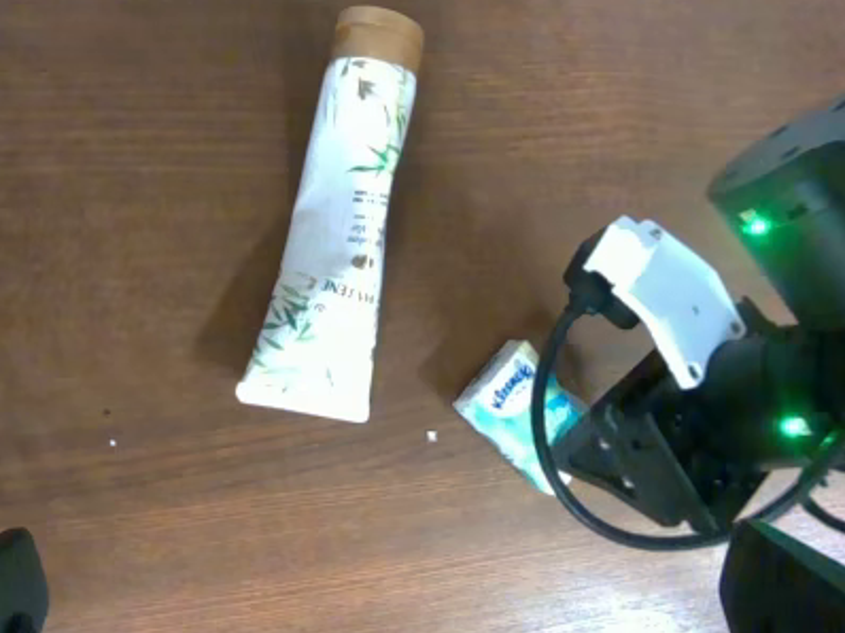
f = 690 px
If the two objects switched spots, which would shift left in the camera's view, the white tube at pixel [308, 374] or the green packet at pixel [493, 404]? Answer: The green packet
Quick one, camera's view: which side of the green packet at pixel [493, 404] is farther from the gripper, left or right? Answer: Right
